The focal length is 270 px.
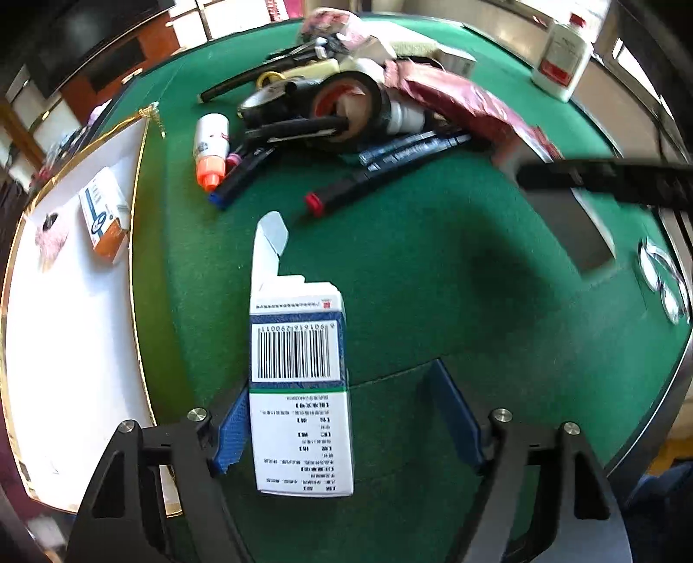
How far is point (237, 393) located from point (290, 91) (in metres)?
0.199

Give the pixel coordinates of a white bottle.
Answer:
[561, 56]

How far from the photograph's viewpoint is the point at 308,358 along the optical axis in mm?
99

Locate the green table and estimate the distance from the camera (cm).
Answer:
[433, 269], 14.3 cm

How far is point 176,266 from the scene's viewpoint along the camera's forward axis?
0.478 feet

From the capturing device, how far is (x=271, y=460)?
3.32 inches

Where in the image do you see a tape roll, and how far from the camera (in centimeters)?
[347,108], 14.9 centimeters

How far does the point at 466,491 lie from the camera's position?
0.103 m

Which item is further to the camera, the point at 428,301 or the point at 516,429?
the point at 428,301

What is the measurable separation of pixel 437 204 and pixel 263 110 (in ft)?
0.469

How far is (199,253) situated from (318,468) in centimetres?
13.8

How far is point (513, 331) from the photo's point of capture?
13.1 centimetres

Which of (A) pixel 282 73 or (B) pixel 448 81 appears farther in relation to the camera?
(A) pixel 282 73

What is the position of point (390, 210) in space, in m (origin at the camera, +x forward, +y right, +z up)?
(0.156, 0.026, 0.050)

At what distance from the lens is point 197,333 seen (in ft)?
0.436

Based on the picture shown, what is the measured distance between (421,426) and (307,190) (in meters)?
0.151

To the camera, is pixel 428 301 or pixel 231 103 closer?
pixel 428 301

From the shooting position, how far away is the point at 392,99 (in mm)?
141

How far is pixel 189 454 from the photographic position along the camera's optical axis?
6.0 centimetres

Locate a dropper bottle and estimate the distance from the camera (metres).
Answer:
(211, 147), 0.150 metres

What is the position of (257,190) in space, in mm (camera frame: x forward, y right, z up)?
(163, -60, 69)
